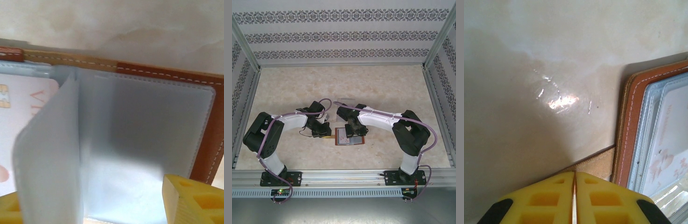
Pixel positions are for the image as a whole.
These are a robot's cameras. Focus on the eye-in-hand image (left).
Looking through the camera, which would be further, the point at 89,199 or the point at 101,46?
the point at 89,199

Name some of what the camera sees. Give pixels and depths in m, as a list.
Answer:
- table (157,28): 0.083 m

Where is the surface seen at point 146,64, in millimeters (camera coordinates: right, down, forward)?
(17, -23, 89)

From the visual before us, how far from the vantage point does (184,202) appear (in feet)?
0.208

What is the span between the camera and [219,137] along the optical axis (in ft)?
0.295

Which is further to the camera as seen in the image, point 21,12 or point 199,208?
point 21,12

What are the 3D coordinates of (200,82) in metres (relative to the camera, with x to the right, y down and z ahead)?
(0.040, -0.013, 0.081)

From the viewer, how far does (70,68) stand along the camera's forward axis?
8.5 cm

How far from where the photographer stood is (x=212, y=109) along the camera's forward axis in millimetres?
85

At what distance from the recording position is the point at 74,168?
9.4cm

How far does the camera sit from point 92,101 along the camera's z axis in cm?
8.9

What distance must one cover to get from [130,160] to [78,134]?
0.031m

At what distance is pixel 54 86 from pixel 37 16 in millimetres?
31

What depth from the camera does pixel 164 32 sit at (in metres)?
0.084

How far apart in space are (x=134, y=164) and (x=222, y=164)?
6.0cm

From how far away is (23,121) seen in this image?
0.299ft

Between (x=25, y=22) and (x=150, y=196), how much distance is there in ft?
0.367
